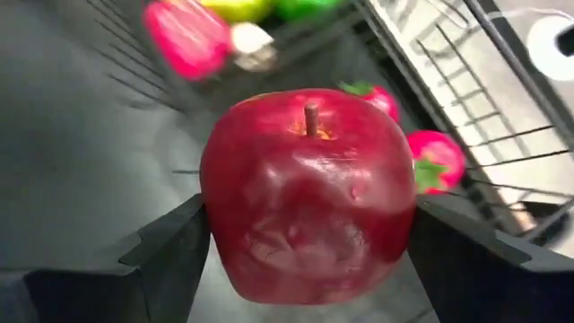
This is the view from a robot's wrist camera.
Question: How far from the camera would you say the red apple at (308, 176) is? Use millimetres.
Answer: About 76 mm.

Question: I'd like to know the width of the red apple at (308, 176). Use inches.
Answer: About 2.5 in.

